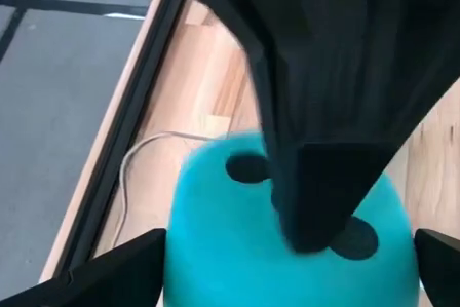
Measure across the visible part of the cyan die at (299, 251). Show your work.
True size ≈ 7.5 cm
Opposite edges: (166, 251), (413, 251)
Size in the image = 413 - 166 = 247 px
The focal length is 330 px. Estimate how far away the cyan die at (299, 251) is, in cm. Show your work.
Depth = focal length * true size / size in the image = 330 * 7.5 / 247 = 10.0 cm
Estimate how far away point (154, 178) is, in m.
0.33
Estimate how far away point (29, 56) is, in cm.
158.1
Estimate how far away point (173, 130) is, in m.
0.34
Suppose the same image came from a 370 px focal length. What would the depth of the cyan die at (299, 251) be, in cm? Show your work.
Depth = focal length * true size / size in the image = 370 * 7.5 / 247 = 11.2 cm
